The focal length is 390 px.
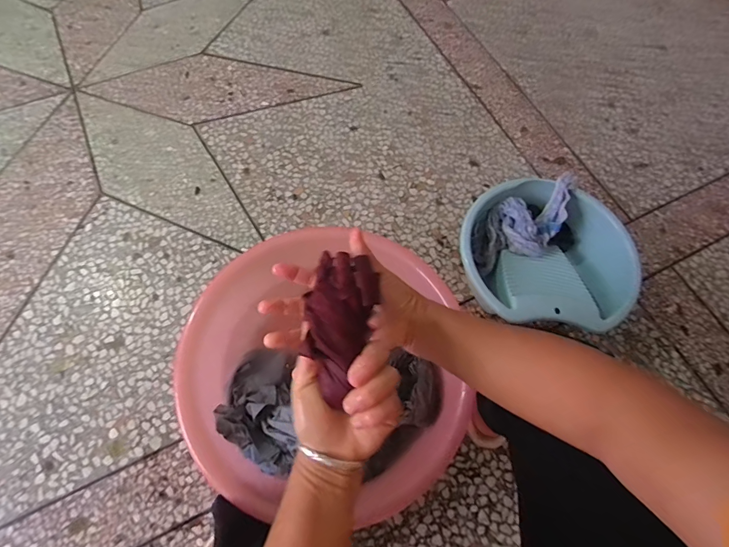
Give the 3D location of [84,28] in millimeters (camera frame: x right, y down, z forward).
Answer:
(-873, -763, 1203)

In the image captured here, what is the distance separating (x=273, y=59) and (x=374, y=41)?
31.8 cm

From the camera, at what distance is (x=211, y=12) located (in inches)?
49.12

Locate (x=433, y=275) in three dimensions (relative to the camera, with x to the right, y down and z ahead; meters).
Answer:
(0.127, 0.003, 0.724)

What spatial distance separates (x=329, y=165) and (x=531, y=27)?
82.2cm

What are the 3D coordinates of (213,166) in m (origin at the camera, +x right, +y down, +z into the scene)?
(-0.390, -0.276, 1.007)

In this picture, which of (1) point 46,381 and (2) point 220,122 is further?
(2) point 220,122

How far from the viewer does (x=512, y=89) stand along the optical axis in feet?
3.747

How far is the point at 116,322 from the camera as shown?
2.737 feet

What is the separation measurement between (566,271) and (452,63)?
739mm

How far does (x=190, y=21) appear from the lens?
123.0cm

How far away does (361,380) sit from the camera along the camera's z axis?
0.300 m

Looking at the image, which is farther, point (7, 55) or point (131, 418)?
point (7, 55)

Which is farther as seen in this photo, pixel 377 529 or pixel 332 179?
pixel 332 179

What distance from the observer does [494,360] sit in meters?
0.358

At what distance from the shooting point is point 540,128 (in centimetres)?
109.3

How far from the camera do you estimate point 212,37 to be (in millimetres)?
1206

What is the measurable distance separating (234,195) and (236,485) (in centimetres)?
65.7

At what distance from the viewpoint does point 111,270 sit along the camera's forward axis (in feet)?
2.889

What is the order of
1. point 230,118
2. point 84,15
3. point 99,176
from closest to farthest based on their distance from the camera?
point 99,176 < point 230,118 < point 84,15

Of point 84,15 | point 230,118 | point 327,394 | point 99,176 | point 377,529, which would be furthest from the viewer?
point 84,15

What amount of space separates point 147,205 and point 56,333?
0.342m

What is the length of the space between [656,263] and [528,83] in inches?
24.00
